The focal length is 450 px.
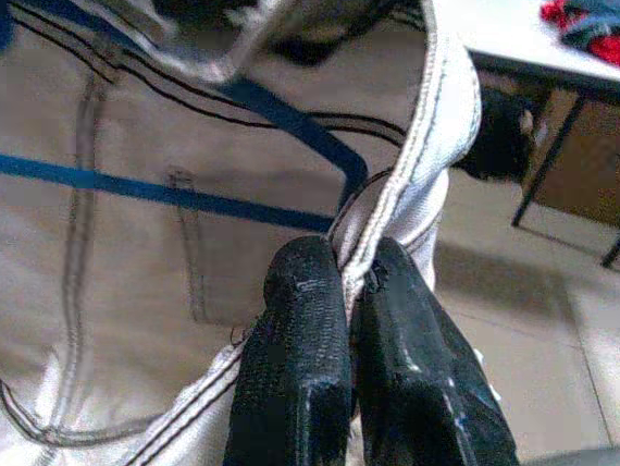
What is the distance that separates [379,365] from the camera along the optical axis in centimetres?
6.5

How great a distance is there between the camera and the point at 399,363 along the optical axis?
0.063m

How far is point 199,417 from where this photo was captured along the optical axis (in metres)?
0.080

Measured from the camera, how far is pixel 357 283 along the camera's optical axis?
0.076m

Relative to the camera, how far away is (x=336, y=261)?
0.078 metres

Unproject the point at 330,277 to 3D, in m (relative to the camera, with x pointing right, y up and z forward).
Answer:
(0.003, -0.007, 0.073)

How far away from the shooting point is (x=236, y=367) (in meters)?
0.073

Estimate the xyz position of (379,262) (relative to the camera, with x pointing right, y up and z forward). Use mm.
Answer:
(12, -5, 77)

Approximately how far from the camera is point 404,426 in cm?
6.2

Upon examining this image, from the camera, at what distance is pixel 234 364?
7.4 cm

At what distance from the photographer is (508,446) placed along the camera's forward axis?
2.32 inches

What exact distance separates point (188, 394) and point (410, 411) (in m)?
0.041

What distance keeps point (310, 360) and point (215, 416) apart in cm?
2.9

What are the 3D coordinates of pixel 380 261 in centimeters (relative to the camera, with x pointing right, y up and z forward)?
(1.2, -0.5, 7.7)
